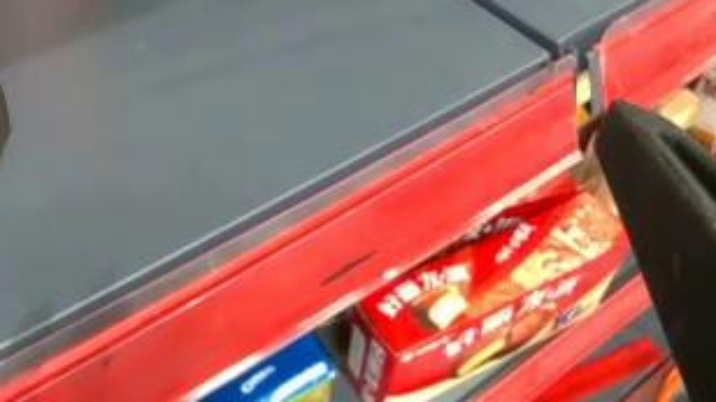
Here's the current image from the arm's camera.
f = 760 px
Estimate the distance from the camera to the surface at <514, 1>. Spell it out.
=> Thirty-five centimetres.
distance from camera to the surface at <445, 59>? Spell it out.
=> Thirty-two centimetres.
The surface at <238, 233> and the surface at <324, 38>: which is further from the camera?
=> The surface at <324, 38>.
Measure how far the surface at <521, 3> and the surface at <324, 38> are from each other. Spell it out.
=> Nine centimetres.
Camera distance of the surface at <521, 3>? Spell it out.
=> Thirty-five centimetres.
